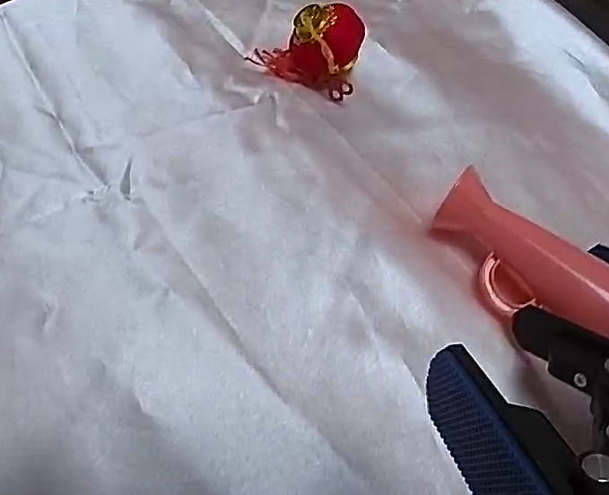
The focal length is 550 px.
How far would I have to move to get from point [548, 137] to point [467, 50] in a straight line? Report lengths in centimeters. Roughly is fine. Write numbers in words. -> Six centimetres.
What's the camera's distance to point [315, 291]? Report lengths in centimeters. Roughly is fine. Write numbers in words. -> Twenty centimetres.
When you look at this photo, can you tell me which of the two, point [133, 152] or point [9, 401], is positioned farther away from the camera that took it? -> Point [133, 152].
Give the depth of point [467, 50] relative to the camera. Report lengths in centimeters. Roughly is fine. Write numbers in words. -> Twenty-seven centimetres.
